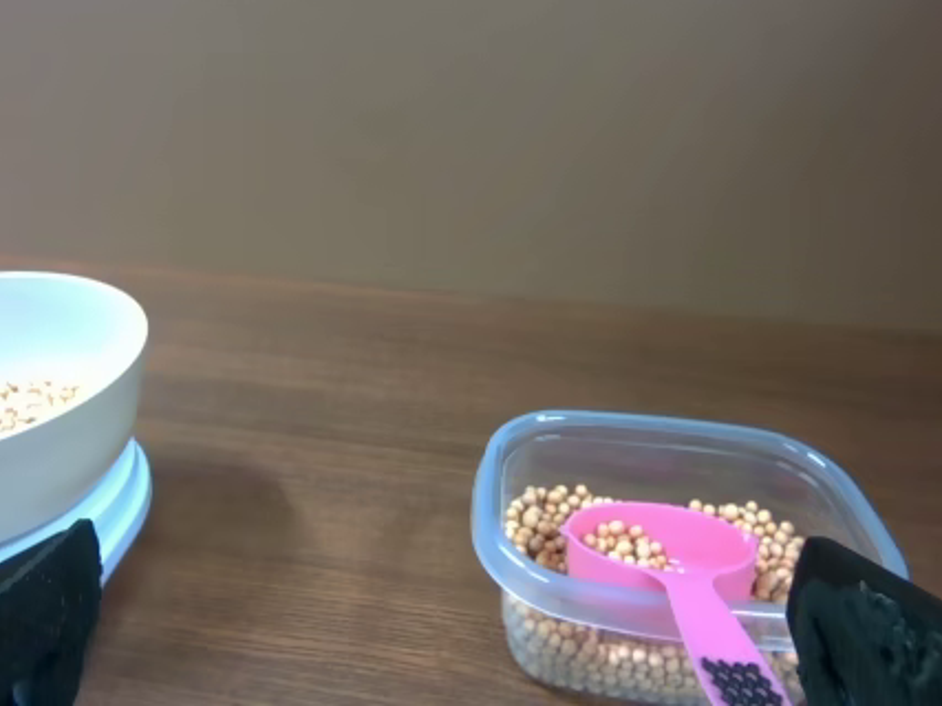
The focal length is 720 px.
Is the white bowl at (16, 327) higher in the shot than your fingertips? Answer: yes
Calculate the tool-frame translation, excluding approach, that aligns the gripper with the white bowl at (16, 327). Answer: 9.0 inches left, 3.7 inches down
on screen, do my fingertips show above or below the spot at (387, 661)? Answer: above
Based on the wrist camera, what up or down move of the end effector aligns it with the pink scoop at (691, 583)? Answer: 4.5 inches down
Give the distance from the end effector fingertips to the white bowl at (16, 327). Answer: ~14.3 inches
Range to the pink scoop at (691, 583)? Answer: ~9.5 inches
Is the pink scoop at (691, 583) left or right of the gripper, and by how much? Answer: 3.3 inches right
